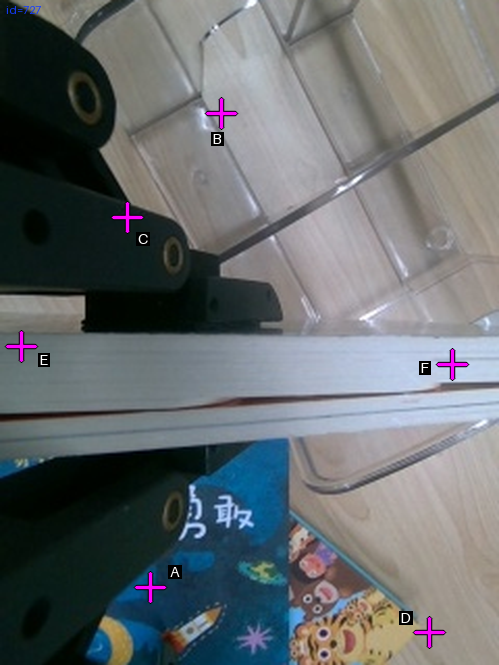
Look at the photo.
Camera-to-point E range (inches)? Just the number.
2.6

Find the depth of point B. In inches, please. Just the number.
9.8

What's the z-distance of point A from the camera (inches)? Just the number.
10.8

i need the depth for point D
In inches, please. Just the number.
13.0

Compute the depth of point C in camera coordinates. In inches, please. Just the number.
2.5

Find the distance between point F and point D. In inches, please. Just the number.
13.1

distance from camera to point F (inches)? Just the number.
3.4

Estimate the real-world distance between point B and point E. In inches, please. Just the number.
8.9

